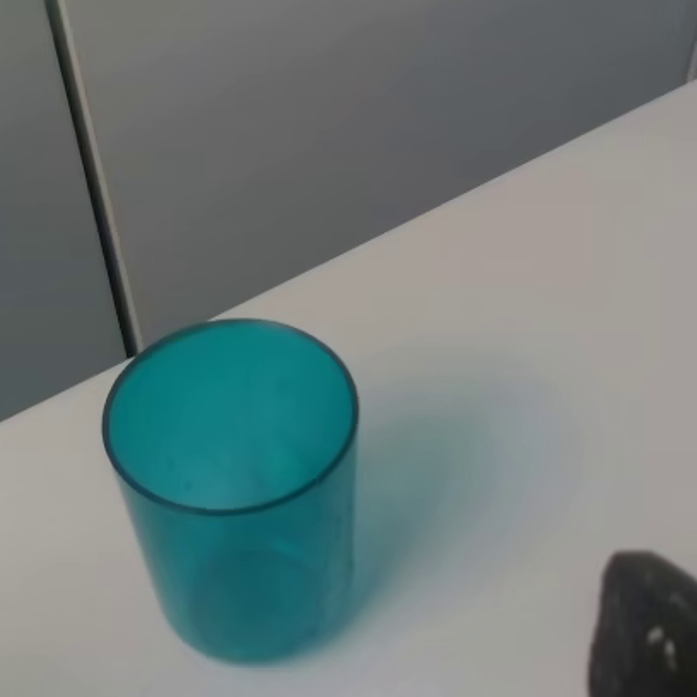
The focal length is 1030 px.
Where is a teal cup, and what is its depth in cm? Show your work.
Position in the image: (231, 422)
Opposite edges: (230, 320), (230, 660)
Size in the image = 660 - 320 = 340 px
Actual size: about 10.5 cm
Depth = focal length * actual size / size in the image = 1030 * 10.5 / 340 = 31.8 cm
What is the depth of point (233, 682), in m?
0.324
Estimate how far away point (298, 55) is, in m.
0.589
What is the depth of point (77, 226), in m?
0.590
